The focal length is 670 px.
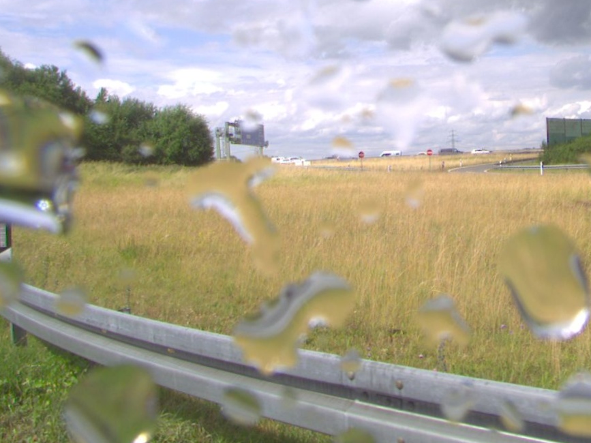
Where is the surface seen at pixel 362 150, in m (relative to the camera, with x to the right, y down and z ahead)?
(7.77, -7.68, 75.31)

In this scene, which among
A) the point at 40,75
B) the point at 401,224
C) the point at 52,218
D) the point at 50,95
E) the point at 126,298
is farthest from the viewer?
the point at 40,75

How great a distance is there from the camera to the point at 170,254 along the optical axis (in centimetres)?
1134

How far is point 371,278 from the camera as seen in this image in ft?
29.3

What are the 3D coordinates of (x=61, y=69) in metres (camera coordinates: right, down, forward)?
(-24.33, -15.61, 75.15)

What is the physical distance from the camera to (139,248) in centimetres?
1188

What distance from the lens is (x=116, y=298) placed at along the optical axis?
835cm

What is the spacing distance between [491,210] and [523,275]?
32.1 feet

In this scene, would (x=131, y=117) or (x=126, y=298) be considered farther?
(x=131, y=117)

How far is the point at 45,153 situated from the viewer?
7133cm

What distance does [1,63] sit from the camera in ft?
239

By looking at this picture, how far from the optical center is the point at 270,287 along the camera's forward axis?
8566 mm

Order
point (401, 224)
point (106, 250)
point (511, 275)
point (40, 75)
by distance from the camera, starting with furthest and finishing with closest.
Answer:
point (40, 75)
point (401, 224)
point (106, 250)
point (511, 275)

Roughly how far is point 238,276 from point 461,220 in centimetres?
937

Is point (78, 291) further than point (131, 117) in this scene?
No

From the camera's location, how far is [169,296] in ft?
27.8

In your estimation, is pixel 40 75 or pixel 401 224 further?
pixel 40 75

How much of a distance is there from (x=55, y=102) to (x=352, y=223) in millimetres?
56394

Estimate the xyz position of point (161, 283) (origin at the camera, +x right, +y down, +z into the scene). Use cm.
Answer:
(-172, 77, 939)

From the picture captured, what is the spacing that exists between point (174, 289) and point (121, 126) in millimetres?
68242

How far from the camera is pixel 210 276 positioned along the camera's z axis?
9.25 m

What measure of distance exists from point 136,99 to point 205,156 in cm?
1007

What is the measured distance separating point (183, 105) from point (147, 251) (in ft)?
222
